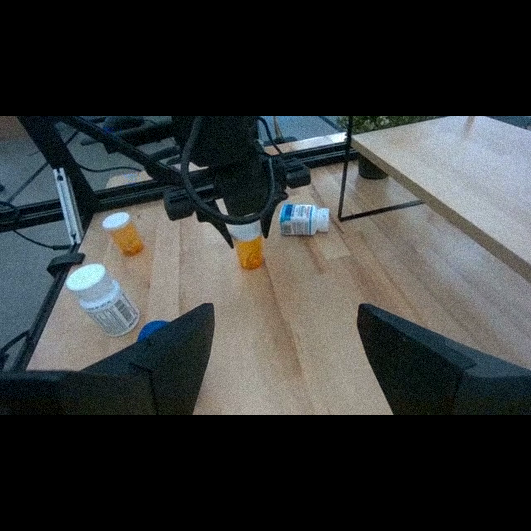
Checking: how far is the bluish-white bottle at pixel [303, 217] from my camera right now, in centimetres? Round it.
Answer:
44
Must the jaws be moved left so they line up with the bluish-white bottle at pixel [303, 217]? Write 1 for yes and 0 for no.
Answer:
0
